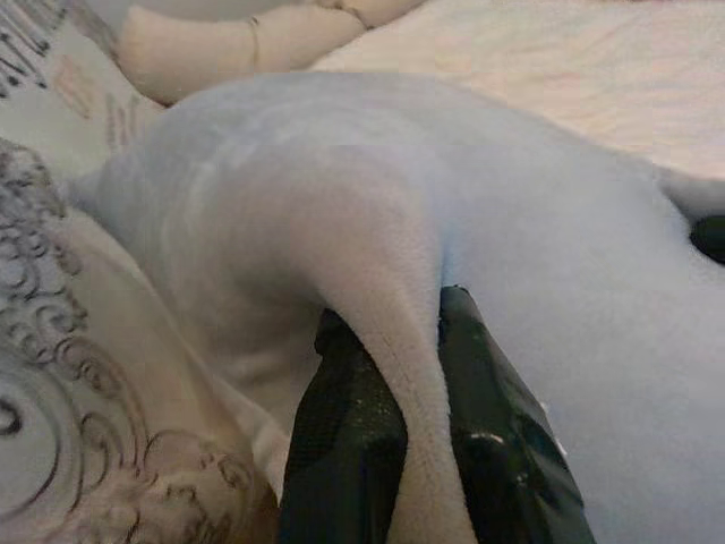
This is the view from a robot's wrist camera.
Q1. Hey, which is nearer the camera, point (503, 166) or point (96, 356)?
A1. point (503, 166)

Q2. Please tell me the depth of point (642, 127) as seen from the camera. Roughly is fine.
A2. 497 mm

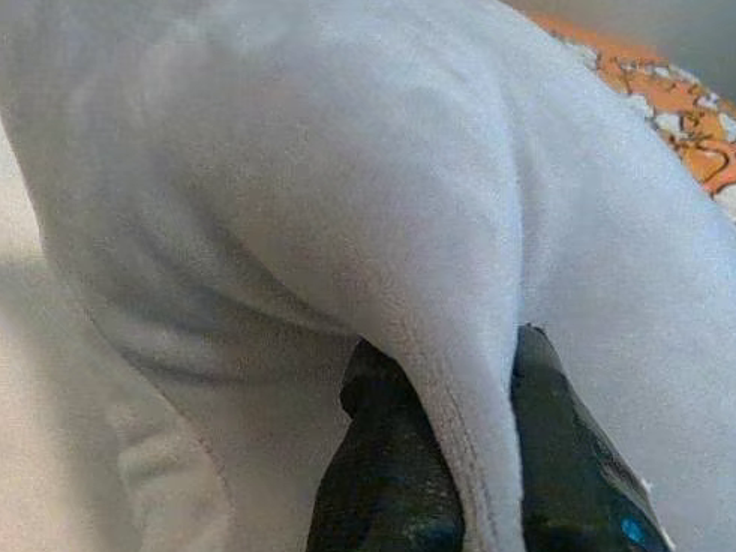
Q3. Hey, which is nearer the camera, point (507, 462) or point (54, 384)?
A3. point (507, 462)

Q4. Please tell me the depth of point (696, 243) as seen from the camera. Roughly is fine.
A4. 122 mm

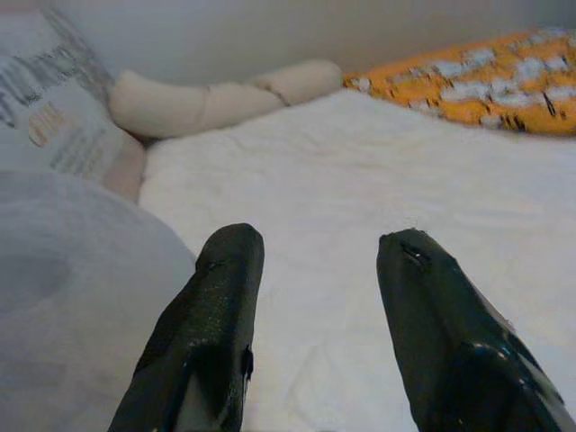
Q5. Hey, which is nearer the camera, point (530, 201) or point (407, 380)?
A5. point (407, 380)

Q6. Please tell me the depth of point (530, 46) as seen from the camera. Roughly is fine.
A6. 1148 mm

